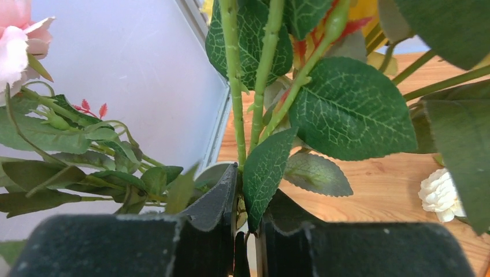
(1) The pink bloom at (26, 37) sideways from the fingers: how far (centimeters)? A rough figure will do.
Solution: 10 centimetres left
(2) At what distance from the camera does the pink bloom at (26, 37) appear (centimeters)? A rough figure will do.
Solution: ~11 centimetres
